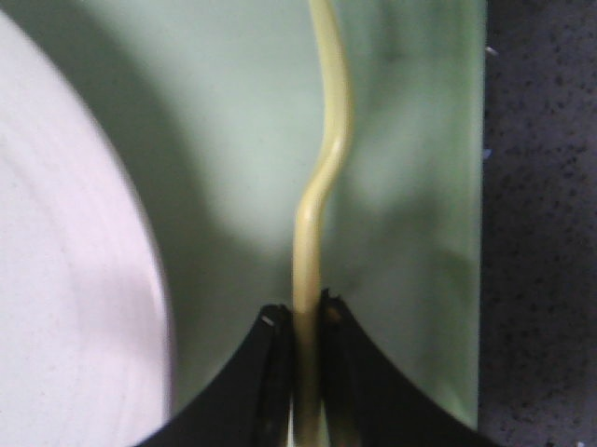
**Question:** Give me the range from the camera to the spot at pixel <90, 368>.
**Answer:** About 0.137 m

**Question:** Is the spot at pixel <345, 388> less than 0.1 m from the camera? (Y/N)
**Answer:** Y

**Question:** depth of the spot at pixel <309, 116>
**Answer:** About 0.128 m

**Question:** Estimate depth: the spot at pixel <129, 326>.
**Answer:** About 0.125 m

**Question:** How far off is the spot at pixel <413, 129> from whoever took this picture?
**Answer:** About 0.126 m

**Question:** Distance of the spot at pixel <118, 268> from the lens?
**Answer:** About 0.123 m

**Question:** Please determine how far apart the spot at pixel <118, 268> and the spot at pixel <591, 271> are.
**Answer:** About 0.129 m

